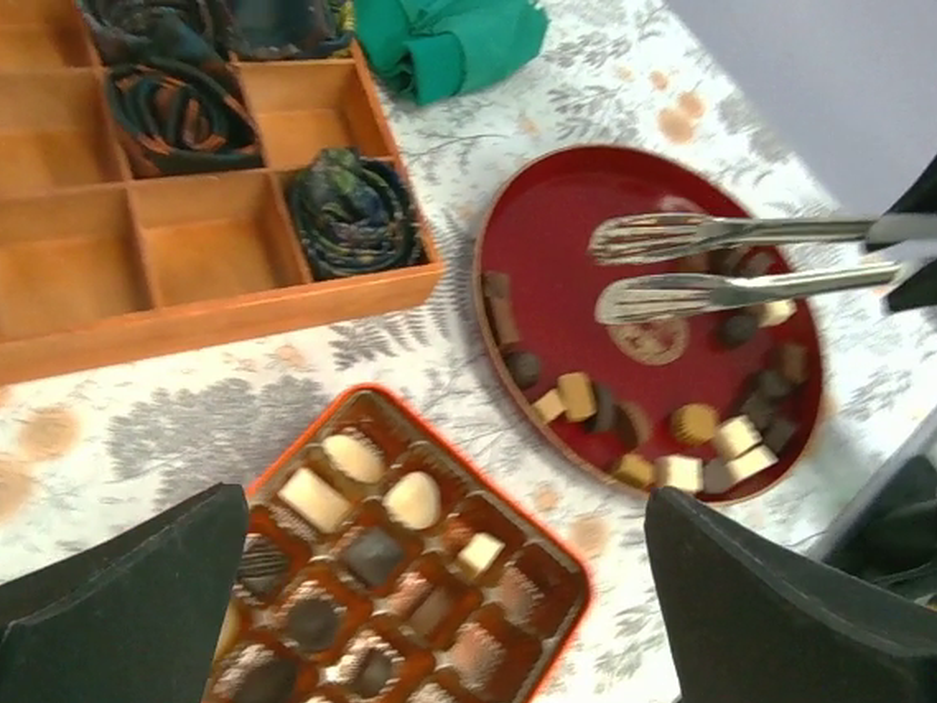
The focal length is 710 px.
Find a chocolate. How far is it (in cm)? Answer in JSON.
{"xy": [315, 621], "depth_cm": 37.8}
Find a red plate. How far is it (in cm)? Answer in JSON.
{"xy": [585, 185], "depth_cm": 58.5}
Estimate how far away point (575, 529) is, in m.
0.473
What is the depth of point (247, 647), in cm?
37.0
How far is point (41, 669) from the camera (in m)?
0.075
